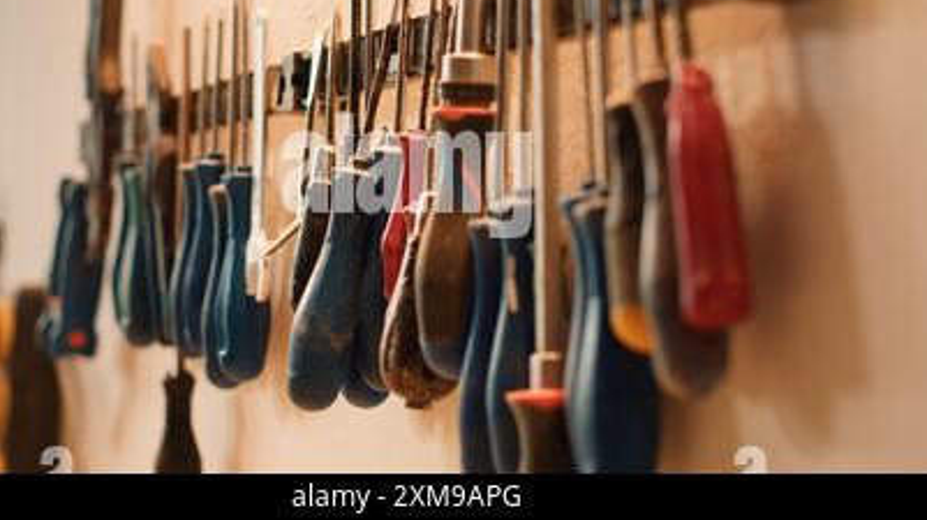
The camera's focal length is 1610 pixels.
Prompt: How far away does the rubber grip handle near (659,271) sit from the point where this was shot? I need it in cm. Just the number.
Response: 56.0

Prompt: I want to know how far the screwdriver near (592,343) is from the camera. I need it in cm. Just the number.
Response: 59.7

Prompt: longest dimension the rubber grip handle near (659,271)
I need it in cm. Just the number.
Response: 10.9

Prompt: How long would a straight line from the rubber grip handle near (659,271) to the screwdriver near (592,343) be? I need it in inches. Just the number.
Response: 2.0

